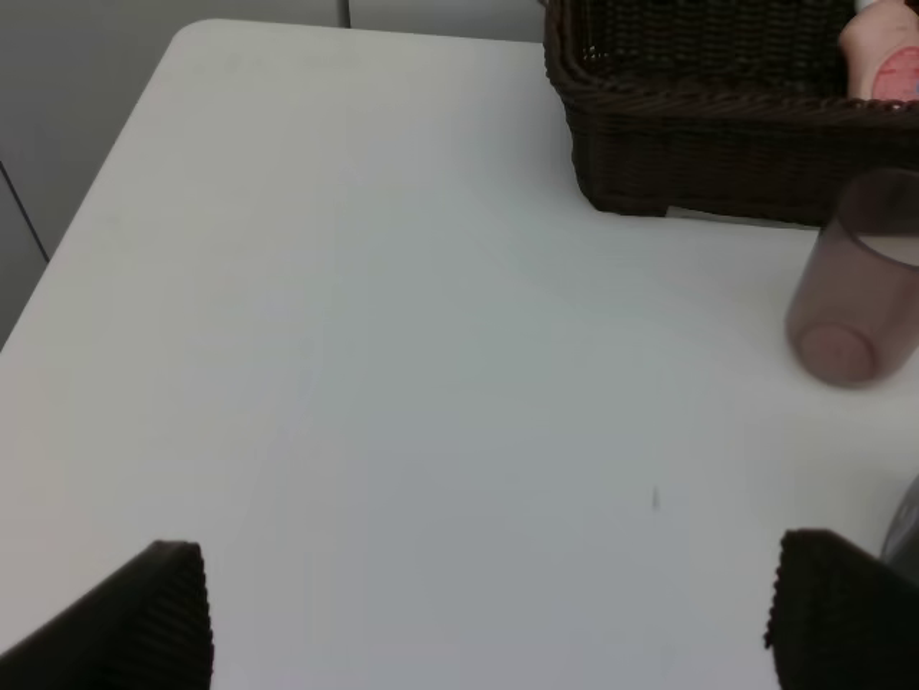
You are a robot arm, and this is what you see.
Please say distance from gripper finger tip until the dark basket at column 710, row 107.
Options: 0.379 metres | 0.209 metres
0.379 metres

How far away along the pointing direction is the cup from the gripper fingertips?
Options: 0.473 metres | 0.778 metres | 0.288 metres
0.288 metres

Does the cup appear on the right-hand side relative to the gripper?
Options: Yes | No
Yes

